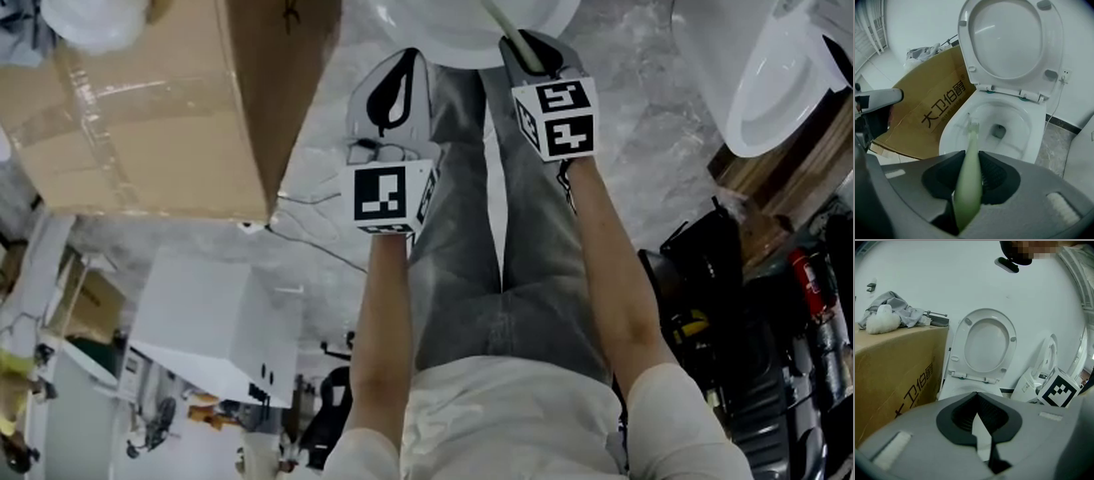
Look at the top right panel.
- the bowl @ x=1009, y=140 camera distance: 332 millimetres
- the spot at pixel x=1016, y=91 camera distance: 258 millimetres
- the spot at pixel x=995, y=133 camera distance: 496 millimetres
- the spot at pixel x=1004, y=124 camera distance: 399 millimetres
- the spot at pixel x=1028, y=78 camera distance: 180 millimetres
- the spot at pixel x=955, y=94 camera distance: 414 millimetres
